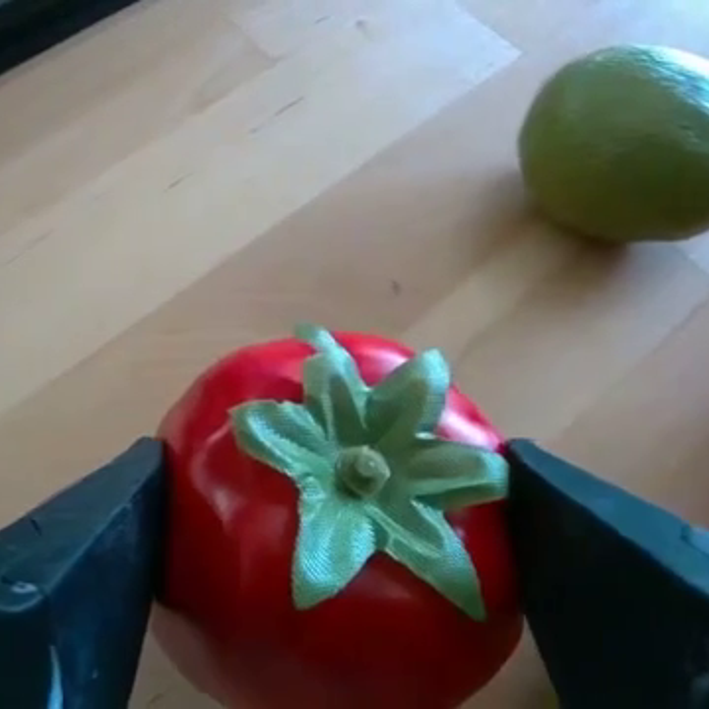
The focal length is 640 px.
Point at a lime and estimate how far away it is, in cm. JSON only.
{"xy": [644, 142], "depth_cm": 15.0}
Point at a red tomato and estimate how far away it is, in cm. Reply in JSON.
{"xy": [335, 516], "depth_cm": 8.6}
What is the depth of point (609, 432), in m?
0.15
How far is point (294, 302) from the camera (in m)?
0.17
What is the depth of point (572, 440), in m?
0.15
